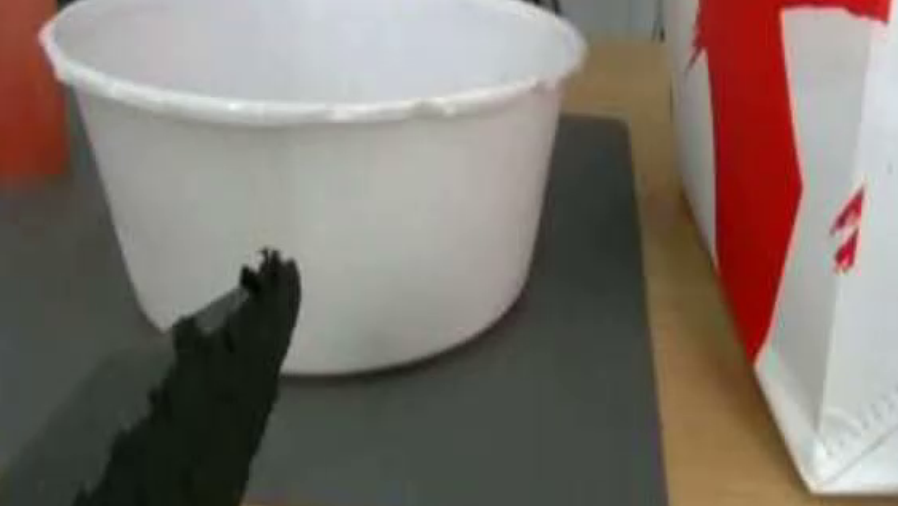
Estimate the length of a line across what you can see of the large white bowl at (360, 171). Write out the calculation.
True size: about 17.6 cm
Edges: (101, 171), (546, 171)
Size in the image = 546 - 101 = 445 px
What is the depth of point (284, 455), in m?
0.287
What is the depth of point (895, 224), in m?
0.259
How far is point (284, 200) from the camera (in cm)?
27.5
